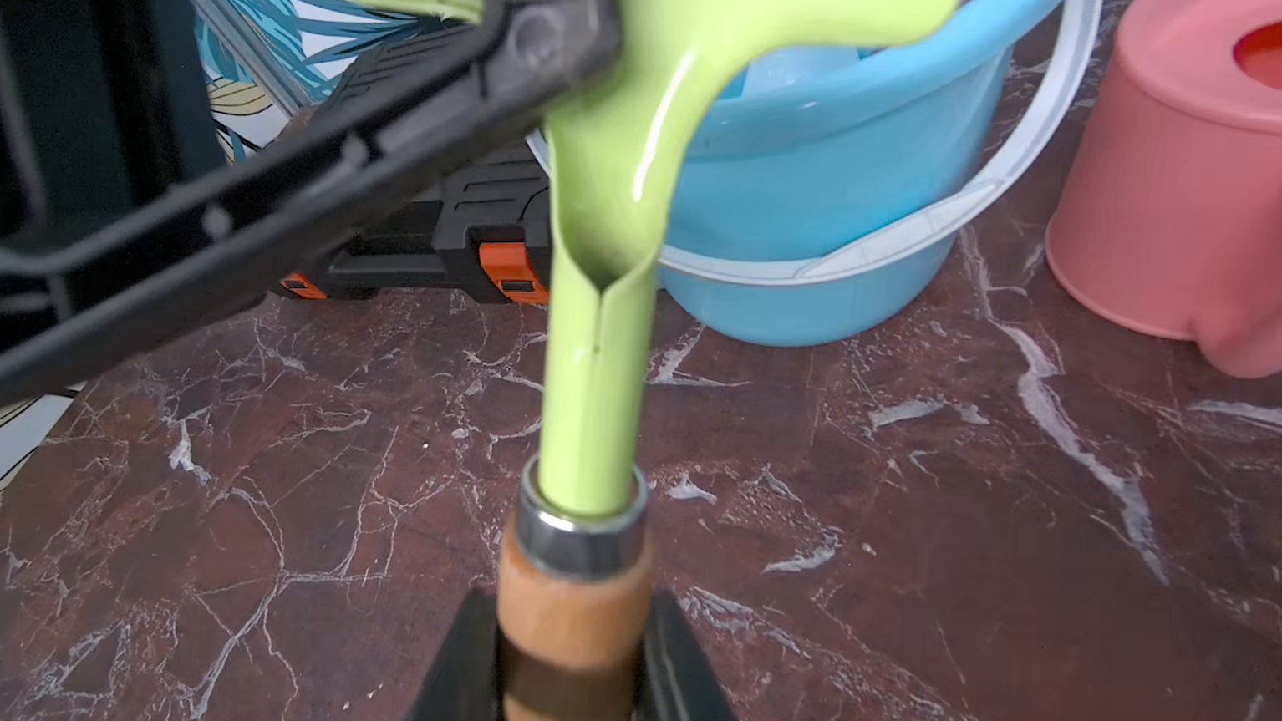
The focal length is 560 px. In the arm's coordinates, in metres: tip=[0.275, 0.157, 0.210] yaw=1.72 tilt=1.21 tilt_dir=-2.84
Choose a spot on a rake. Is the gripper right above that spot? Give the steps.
Rake: at (572, 584)
Where the gripper would land: (569, 619)
Error right in the image ~ 0.011 m
Error up in the image ~ -0.004 m
Image right, in the arm's axes = (cos(yaw), sin(yaw)) = (cos(1.72), sin(1.72)) = (-0.149, 0.989)
Image up, in the arm's axes = (-sin(yaw), cos(yaw)) = (-0.989, -0.149)
Move = error right * image right + error up * image up = 0.011 * (-0.149, 0.989) + (-0.004) * (-0.989, -0.149) = (0.002, 0.011) m
Goal = tip + move = (0.275, 0.157) + (0.002, 0.011) = (0.277, 0.168) m
Distance to move = sqrt(0.002**2 + 0.011**2) = 0.011 m
Lined up (within 0.02 m)? 0.011 < 0.02, so yes
